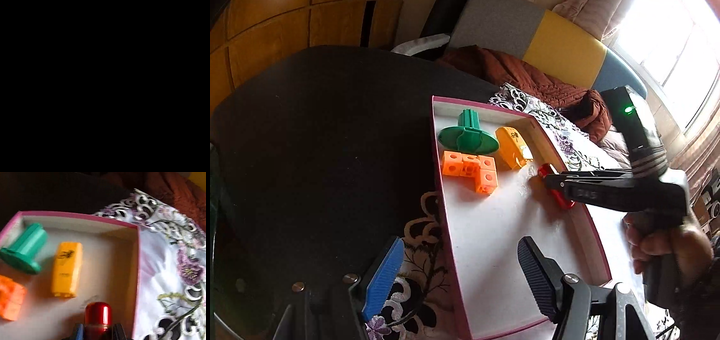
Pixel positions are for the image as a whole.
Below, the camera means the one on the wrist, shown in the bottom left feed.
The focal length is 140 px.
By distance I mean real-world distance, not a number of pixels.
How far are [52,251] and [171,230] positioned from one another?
0.681ft

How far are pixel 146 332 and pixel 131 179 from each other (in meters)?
0.601

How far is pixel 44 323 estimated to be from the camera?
12.7 cm

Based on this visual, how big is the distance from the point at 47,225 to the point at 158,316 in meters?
0.202

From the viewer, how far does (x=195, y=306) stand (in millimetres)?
161

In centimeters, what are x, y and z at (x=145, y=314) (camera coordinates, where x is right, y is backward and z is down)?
(5.0, -15.0, 6.5)

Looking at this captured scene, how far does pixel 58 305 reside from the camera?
0.141 m

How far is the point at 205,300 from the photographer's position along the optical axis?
168mm

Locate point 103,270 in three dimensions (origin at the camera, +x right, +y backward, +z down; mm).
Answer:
(1, -174, 18)

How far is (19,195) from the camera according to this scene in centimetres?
29.8

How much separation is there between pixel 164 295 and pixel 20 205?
0.325m

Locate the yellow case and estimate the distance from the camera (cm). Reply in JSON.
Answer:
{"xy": [67, 270], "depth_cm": 13.5}

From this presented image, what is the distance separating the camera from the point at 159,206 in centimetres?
25.6

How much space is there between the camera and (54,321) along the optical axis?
13.0 centimetres

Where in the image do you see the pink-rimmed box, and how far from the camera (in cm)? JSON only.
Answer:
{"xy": [135, 270], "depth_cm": 15.2}

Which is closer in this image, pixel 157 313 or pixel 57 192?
pixel 157 313

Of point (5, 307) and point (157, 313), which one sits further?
point (157, 313)

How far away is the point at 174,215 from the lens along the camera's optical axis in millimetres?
255

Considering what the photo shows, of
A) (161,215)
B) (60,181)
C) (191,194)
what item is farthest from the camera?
(191,194)
